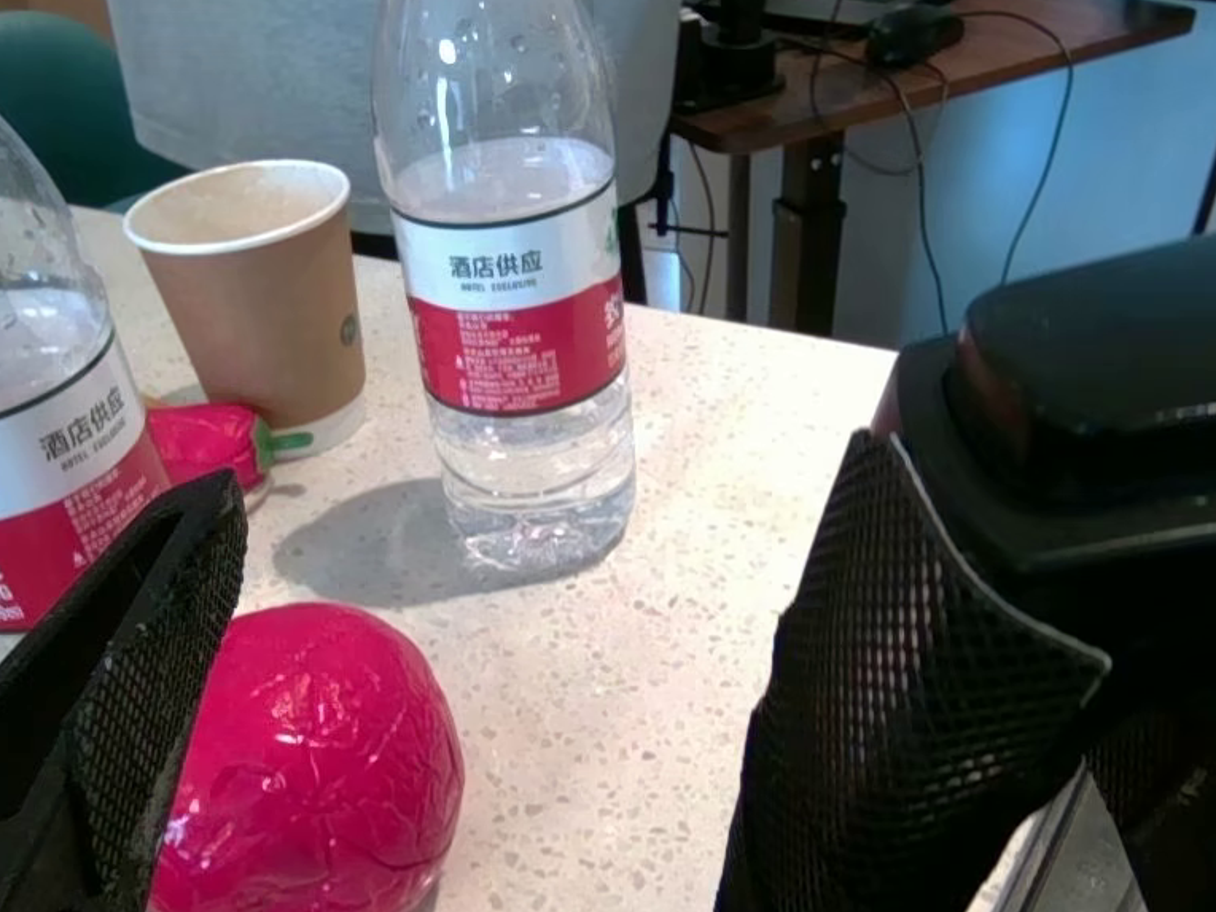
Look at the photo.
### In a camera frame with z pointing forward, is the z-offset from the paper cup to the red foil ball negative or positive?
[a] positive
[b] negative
[b]

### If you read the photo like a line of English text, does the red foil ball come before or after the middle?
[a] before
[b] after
[a]

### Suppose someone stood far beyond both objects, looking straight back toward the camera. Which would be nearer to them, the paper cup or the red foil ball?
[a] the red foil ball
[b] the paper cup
[b]

